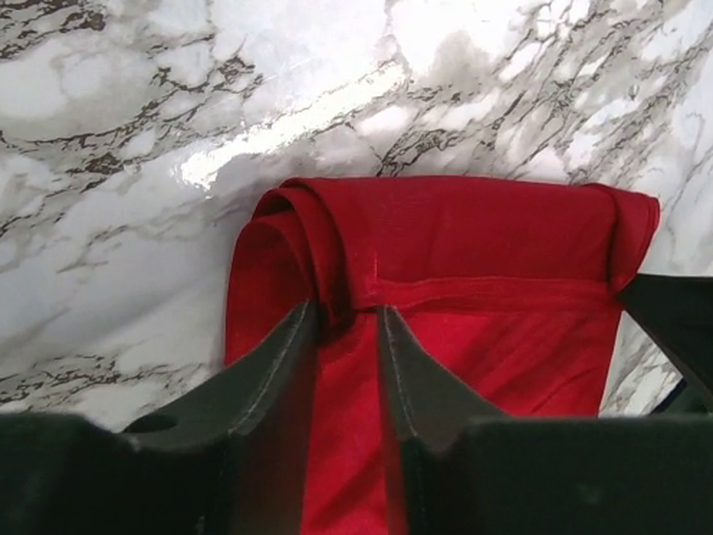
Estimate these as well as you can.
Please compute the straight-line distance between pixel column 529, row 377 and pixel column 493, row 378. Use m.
0.029m
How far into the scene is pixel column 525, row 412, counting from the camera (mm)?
294mm
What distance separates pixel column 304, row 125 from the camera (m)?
0.168m
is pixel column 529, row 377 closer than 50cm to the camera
yes
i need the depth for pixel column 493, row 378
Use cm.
26.9cm
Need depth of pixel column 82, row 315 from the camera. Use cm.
15.0cm
